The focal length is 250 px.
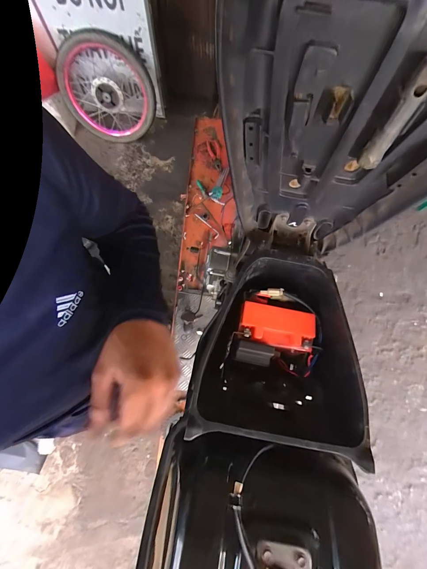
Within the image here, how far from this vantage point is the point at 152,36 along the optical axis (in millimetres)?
1236

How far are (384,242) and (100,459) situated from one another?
82.14 inches

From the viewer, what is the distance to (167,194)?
1.628m

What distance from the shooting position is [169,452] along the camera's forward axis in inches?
13.65

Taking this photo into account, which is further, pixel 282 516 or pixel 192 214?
pixel 192 214

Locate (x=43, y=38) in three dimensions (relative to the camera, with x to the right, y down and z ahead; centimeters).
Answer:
(-84.9, -122.9, 126.3)

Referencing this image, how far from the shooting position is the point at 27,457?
48.32 inches

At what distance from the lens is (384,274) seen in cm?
161.5

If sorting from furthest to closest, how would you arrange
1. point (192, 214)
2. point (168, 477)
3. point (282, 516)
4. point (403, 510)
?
point (403, 510), point (192, 214), point (168, 477), point (282, 516)

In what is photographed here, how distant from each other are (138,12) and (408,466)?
2518 mm

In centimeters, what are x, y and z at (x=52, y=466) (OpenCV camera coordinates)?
(-79.7, 90.4, 125.4)

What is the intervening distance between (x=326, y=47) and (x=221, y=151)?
107.6 centimetres

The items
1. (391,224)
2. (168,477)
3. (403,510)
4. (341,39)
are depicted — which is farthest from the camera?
(391,224)

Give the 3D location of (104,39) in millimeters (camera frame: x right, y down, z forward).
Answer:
(-538, -1208, 1248)

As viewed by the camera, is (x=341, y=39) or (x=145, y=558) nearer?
(x=341, y=39)

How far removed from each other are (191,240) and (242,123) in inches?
34.19

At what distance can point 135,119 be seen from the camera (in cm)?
156.6

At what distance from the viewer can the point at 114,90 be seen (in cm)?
139.2

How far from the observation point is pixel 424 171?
28.7cm

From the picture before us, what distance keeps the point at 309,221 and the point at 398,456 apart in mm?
1558

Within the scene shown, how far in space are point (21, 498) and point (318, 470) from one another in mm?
1609

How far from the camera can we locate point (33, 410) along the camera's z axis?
29.0cm

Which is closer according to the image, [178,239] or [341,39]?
[341,39]
